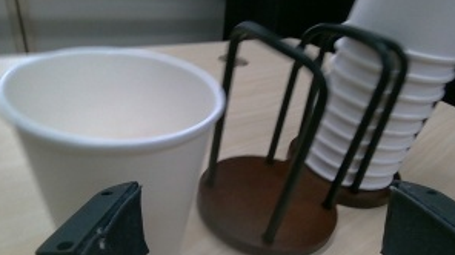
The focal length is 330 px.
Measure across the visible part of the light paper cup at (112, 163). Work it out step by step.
Actual size ≈ 7.0 cm
Edges: (19, 135), (195, 188)
Apparent size = √((195 − 19)² + (188 − 135)²) = 184 px
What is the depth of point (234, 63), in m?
0.189
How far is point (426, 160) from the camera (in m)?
0.367
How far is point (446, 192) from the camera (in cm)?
32.1
